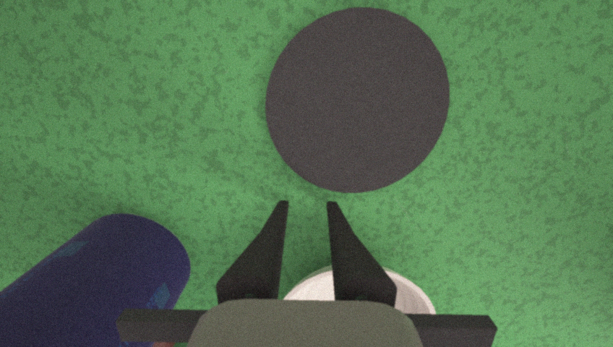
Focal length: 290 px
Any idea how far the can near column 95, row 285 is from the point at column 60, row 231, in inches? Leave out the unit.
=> 3.6
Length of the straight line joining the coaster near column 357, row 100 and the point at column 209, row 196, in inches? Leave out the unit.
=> 4.2
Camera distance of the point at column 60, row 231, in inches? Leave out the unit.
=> 7.6
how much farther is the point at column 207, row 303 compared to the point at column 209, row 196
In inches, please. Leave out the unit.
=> 1.3
